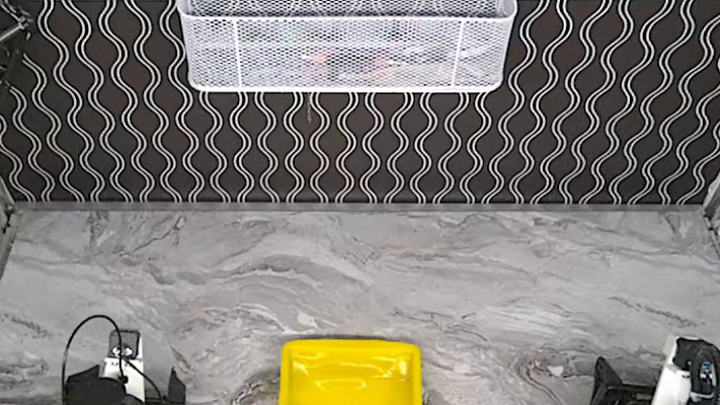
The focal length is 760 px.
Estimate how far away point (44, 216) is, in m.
1.229
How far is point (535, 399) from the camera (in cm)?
101.1
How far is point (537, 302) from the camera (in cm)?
111.4
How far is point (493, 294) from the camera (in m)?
1.127
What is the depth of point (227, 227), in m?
1.210
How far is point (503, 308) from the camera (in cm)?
111.0
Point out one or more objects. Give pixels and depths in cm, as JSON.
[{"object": "white wire mesh basket", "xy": [457, 38], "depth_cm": 88.1}]
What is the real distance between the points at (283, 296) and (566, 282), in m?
0.425
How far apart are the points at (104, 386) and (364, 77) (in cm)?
47.4
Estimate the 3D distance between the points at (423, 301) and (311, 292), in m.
0.167
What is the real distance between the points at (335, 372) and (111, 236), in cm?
43.6
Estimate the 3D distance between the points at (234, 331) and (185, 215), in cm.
24.4
